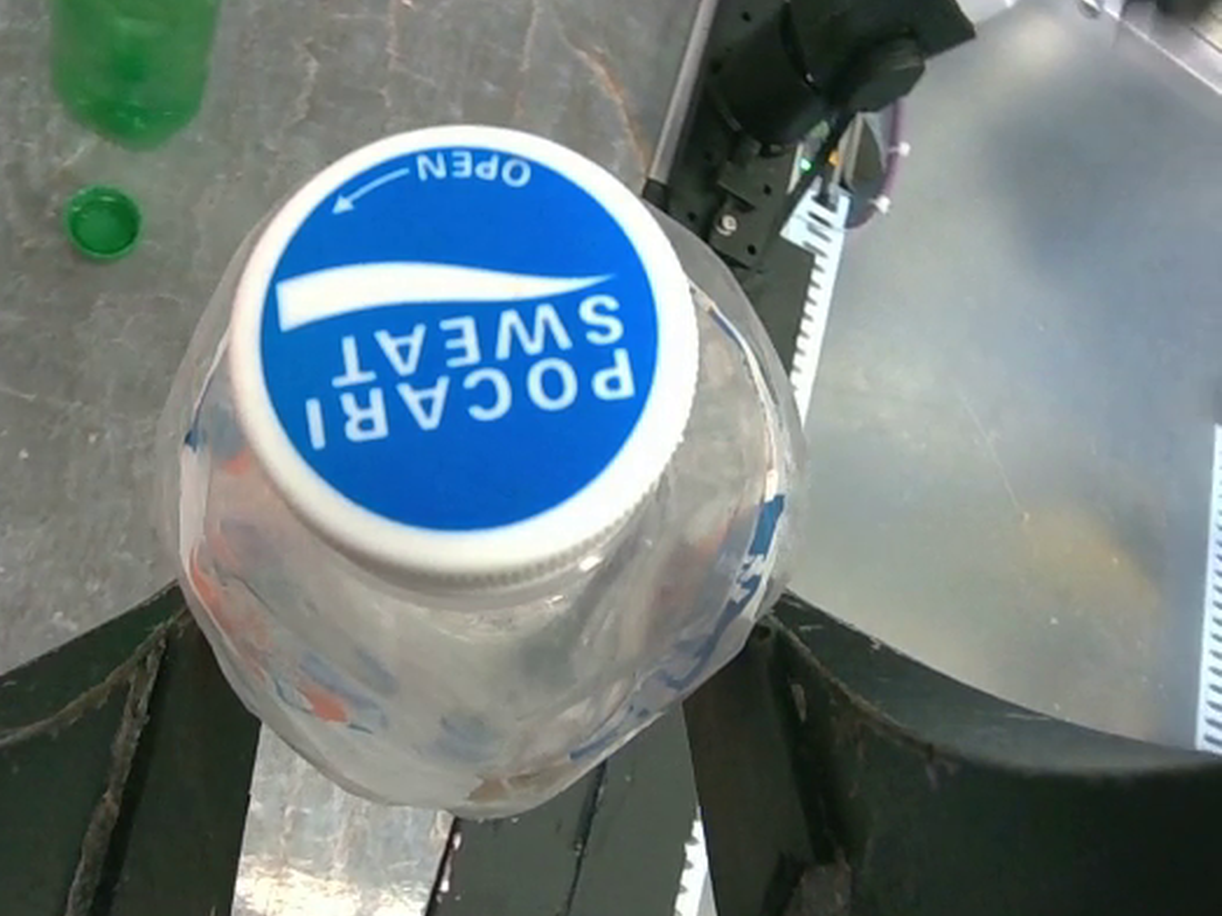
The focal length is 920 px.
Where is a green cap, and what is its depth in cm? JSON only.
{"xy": [103, 218], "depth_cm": 38.1}
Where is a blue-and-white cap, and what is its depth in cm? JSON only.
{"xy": [461, 351], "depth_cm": 5.8}
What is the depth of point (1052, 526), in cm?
55.8
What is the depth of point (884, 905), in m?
0.070
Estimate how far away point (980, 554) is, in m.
0.531
